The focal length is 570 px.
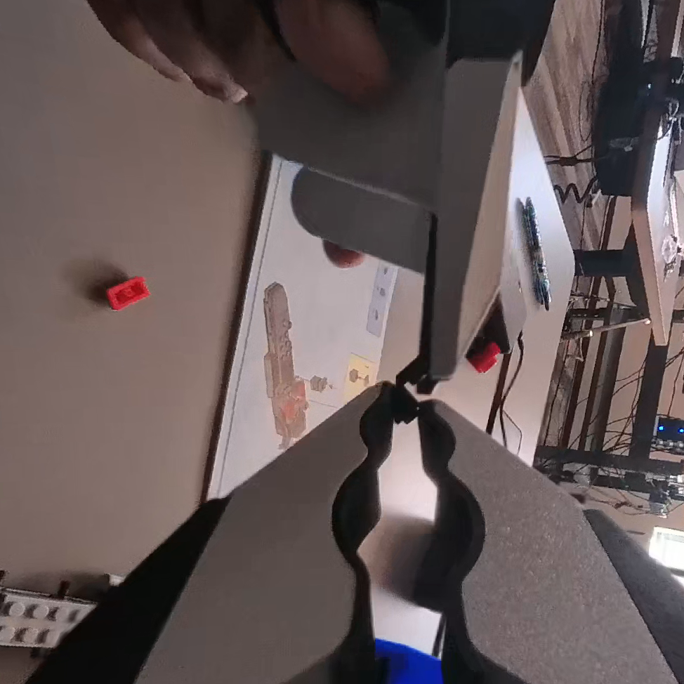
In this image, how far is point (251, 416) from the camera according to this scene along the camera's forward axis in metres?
0.297

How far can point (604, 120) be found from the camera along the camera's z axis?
127.7cm

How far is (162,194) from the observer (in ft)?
0.854

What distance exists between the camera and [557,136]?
3346 millimetres

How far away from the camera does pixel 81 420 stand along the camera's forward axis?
22.9cm

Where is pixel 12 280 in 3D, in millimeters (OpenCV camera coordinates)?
(-107, -17, 214)

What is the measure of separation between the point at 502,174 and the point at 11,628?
0.673 feet

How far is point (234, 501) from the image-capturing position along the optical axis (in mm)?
95

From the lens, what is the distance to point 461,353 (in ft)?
0.437

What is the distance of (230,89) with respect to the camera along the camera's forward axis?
0.191 meters

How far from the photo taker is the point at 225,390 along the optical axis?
0.284 m

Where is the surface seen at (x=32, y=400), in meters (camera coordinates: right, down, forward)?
(-0.107, 0.024, 0.216)

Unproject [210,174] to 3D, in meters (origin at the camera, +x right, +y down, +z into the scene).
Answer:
(-0.055, -0.070, 0.280)
